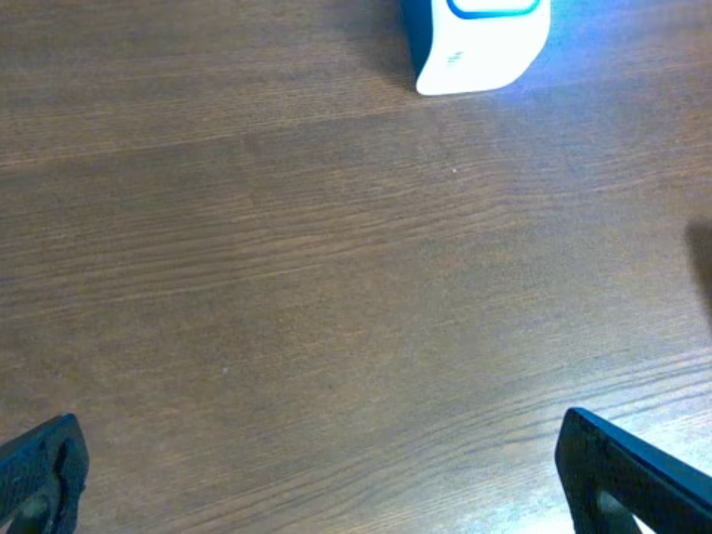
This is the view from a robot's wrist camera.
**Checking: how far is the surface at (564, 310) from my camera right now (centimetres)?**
39.2 cm

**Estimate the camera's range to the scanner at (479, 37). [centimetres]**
33.5 cm

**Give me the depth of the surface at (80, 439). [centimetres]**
9.1 cm

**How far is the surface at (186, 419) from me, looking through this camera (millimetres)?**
312 mm

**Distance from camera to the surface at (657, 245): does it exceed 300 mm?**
yep

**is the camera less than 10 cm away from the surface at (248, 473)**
nope

